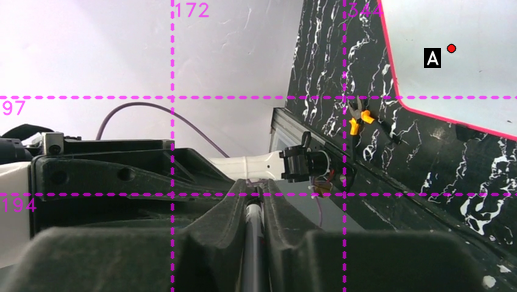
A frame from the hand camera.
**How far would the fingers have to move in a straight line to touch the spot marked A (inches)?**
12.7

